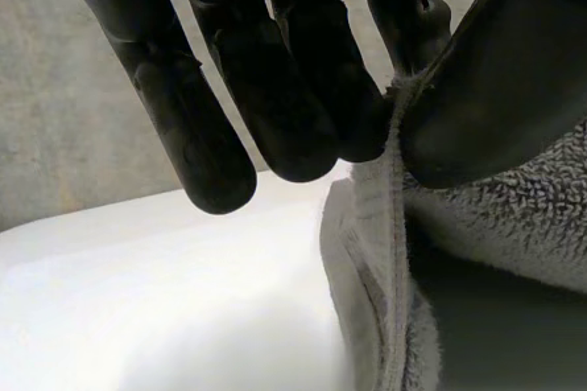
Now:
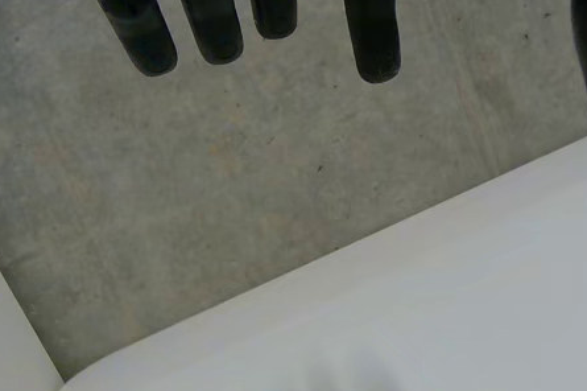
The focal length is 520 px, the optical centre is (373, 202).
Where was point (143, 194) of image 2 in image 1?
[99, 69]
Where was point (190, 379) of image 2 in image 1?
[121, 255]
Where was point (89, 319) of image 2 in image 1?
[22, 180]
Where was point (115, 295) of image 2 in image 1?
[54, 163]
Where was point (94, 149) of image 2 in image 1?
[55, 10]
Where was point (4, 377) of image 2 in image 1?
out of view
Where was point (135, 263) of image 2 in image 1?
[79, 136]
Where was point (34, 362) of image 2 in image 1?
out of view
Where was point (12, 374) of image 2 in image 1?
out of view
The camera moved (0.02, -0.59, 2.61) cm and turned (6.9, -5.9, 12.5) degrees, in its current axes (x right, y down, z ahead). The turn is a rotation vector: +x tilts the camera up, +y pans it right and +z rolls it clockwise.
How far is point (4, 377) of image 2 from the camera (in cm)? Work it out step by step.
Match in image 1: out of view, so can't triangulate
Depth ≈ 47.0 cm
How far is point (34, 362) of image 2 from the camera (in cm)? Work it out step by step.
Match in image 1: out of view, so can't triangulate
Depth ≈ 52.6 cm
